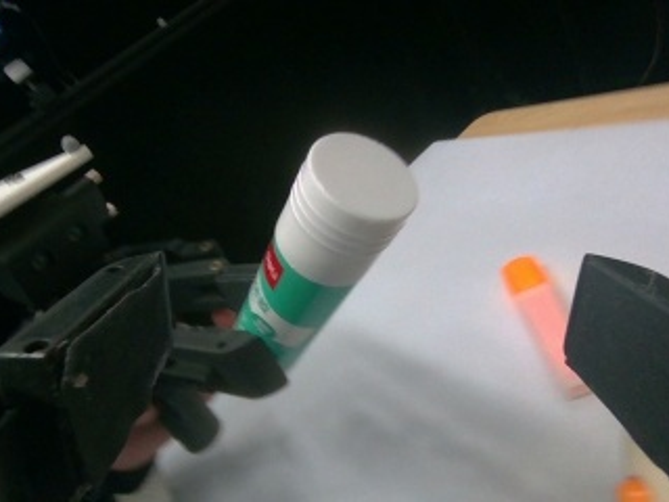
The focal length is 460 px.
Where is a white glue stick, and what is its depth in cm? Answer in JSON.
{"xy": [350, 203], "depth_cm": 9.0}
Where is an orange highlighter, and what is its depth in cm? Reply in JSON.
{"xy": [538, 302], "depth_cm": 29.4}
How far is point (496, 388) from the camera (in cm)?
28.0
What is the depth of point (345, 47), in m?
1.154
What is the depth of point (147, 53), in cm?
94.7
